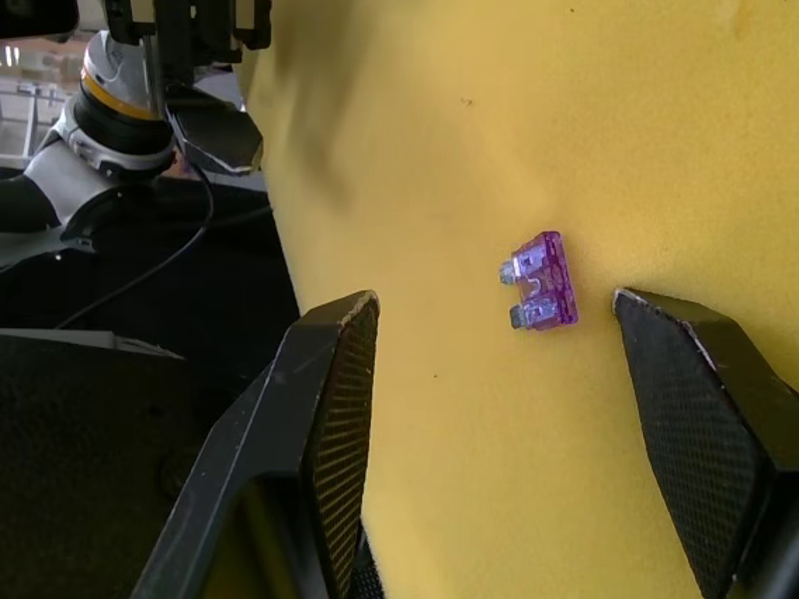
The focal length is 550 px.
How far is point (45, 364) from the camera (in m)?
0.242
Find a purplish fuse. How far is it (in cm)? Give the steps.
Position in the image: (546, 279)
Edge pixels: (528, 242), (546, 329)
Span in the image = √((546 − 528)² + (329 − 242)²) = 89 px
Physical span ≈ 1.8 cm
Distance = focal length × physical span / span in the image = 550 × 1.8 / 89 = 11.1 cm
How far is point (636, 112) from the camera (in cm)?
9.7
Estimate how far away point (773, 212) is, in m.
0.077
